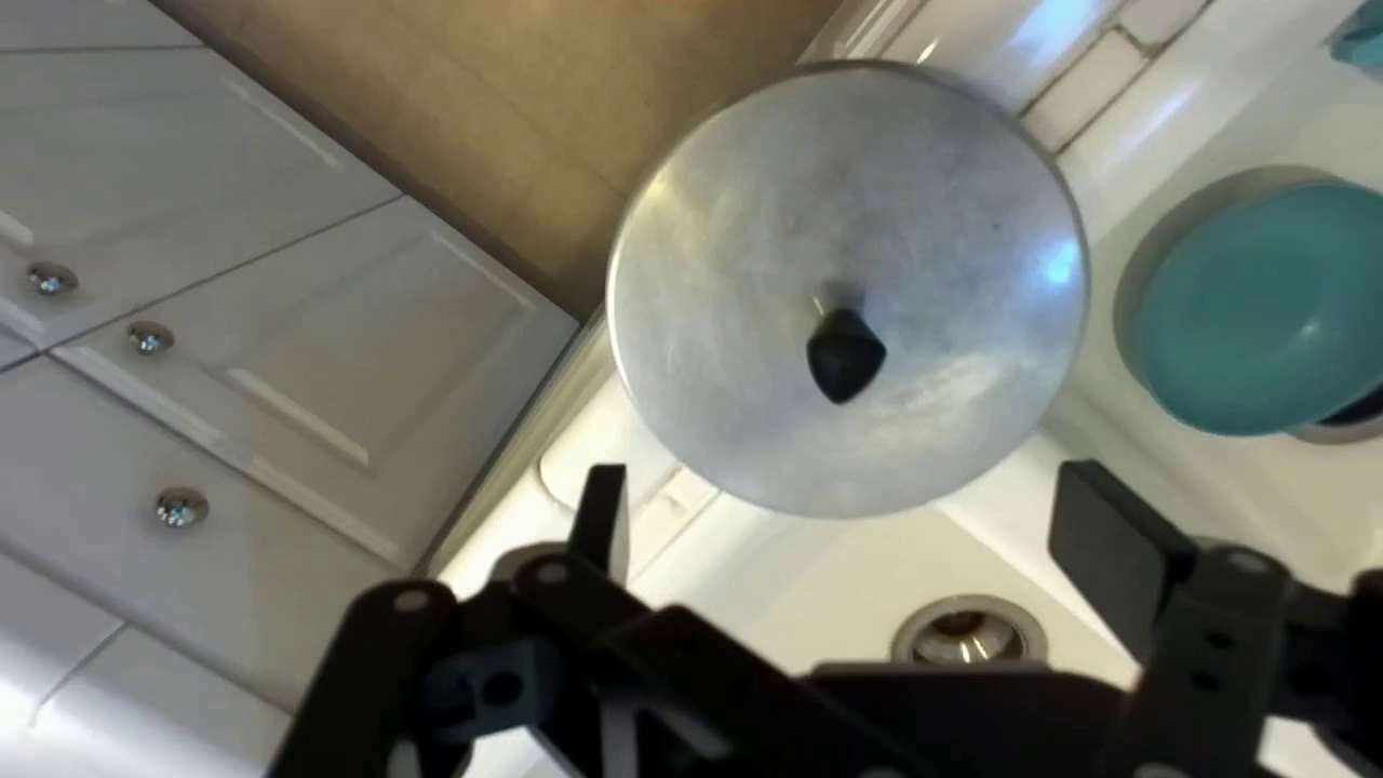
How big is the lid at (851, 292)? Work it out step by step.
Real size ≈ 14.0 cm
Edges: (639, 411), (1059, 177)
Apparent size = √((1059 − 639)² + (411 − 177)²) = 481 px
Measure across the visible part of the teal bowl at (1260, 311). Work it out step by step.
Real size ≈ 13.2 cm
Edges: (1258, 200), (1258, 434)
Apparent size = 434 − 200 = 234 px
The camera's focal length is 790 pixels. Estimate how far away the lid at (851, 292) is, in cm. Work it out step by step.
Depth = focal length × real size / apparent size = 790 × 14.0 / 481 = 23.0 cm
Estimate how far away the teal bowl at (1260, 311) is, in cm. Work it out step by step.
Depth = focal length × real size / apparent size = 790 × 13.2 / 234 = 44.6 cm
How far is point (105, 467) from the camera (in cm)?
51.6
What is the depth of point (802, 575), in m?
0.567
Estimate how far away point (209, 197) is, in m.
0.798
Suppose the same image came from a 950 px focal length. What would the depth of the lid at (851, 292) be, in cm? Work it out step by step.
Depth = focal length × real size / apparent size = 950 × 14.0 / 481 = 27.7 cm
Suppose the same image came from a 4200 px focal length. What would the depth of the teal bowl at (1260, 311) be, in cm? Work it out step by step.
Depth = focal length × real size / apparent size = 4200 × 13.2 / 234 = 236.9 cm
